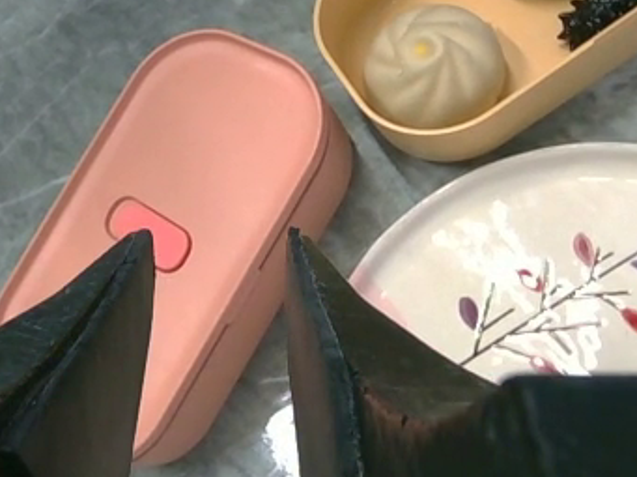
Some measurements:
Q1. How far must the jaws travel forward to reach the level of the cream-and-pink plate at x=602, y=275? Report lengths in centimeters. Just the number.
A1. 6.1

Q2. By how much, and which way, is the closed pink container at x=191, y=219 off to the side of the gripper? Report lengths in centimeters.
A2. left 1.6

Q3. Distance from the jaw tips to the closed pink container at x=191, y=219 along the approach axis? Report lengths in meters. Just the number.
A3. 0.095

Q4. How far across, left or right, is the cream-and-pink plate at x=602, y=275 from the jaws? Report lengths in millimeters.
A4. right 139

